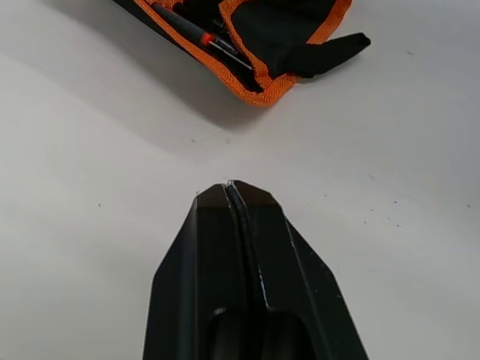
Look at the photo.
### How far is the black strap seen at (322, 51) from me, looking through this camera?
21.4 cm

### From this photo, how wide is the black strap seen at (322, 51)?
1.7 cm

